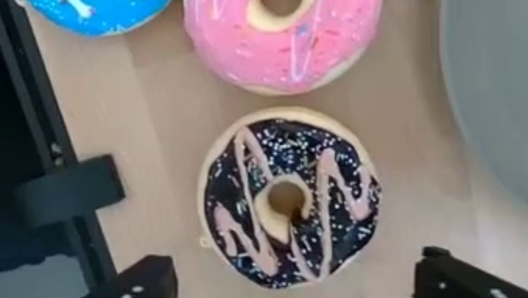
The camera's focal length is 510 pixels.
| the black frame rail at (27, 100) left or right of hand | Left. |
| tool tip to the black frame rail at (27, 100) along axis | 158 millimetres. |
